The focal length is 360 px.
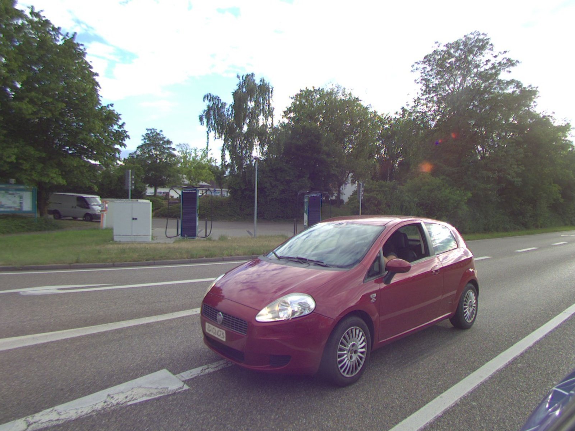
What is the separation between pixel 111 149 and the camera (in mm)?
22456

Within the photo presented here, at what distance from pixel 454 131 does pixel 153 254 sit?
98.0 feet

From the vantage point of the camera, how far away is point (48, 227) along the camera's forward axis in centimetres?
1956

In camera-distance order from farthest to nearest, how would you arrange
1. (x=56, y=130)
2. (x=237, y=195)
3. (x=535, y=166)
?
1. (x=535, y=166)
2. (x=237, y=195)
3. (x=56, y=130)

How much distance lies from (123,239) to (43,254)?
4.69 meters

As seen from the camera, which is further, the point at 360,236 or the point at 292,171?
the point at 292,171

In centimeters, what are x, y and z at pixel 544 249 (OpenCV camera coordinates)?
(1092, 139, 1554)

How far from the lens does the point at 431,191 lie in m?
27.4

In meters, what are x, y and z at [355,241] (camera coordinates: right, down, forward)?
(0.93, 0.35, 4.96)

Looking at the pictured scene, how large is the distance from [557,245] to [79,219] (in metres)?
31.5

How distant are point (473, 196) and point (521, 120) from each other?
35.7 ft

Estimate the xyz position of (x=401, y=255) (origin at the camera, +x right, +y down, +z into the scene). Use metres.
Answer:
(1.40, 0.48, 4.46)

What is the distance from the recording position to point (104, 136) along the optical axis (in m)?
19.9

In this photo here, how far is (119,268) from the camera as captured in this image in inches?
353

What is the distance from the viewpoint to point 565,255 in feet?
44.4

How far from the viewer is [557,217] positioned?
155 feet

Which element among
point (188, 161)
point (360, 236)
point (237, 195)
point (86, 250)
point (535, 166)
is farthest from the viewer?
point (188, 161)

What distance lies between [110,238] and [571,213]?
211ft

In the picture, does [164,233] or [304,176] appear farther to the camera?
[304,176]

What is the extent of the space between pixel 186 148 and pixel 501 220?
56423mm

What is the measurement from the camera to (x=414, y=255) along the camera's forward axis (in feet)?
17.2

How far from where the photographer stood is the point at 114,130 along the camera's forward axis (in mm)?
21875

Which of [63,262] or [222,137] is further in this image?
[222,137]
